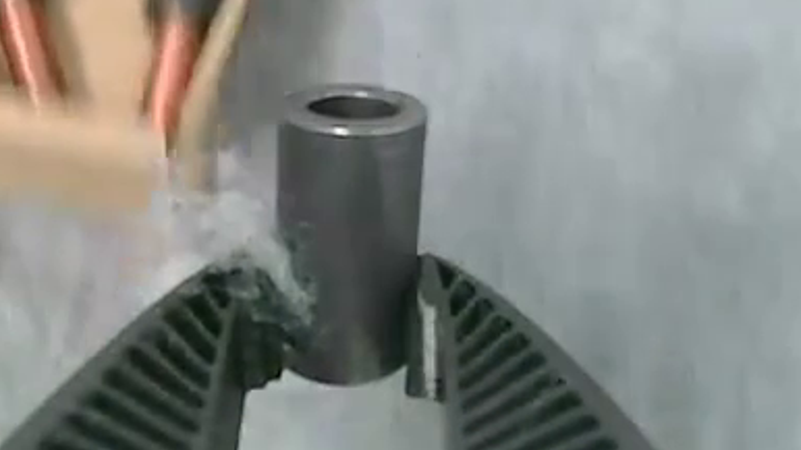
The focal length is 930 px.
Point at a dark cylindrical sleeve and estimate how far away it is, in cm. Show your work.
Position in the image: (349, 208)
Edges: (277, 230), (418, 238)
Span in the image = √((418 - 277)² + (238 - 230)²) = 141 px
Actual span ≈ 1.8 cm
Distance = focal length × actual span / span in the image = 930 × 1.8 / 141 = 11.9 cm
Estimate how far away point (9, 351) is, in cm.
18.3
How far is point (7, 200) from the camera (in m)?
0.195
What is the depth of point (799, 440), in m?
0.200
